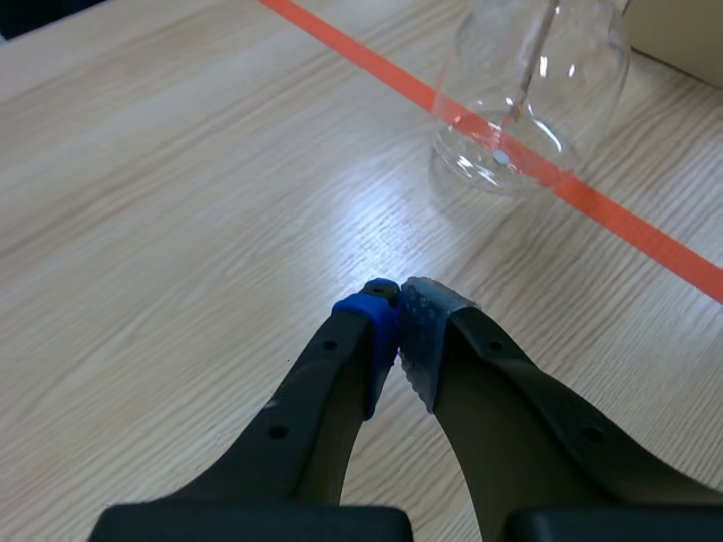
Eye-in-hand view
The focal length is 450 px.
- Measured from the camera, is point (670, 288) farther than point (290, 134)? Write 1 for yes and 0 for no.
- 0
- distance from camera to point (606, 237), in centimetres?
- 24 cm
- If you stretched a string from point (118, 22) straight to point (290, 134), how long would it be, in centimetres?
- 21 cm
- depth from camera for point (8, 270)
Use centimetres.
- 24 cm
